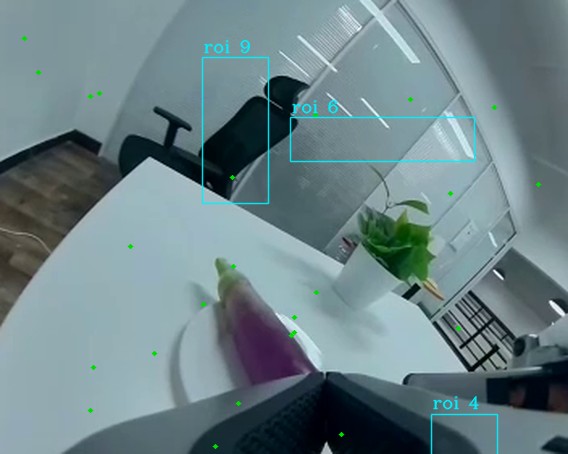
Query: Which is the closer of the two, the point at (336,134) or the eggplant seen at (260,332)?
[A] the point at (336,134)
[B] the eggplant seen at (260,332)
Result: B
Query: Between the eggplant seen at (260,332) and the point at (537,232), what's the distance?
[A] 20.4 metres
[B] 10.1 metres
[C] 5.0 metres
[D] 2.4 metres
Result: C
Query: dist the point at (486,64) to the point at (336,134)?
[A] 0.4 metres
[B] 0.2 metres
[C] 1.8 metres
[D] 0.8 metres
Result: C
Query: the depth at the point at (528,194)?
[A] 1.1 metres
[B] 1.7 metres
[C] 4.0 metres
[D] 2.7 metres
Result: D
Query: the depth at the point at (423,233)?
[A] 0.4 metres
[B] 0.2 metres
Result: A
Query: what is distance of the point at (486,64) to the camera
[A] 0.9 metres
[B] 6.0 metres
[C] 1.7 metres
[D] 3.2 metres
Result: C
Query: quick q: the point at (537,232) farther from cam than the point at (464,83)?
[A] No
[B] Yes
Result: B
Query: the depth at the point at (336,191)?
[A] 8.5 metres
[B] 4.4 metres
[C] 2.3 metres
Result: C
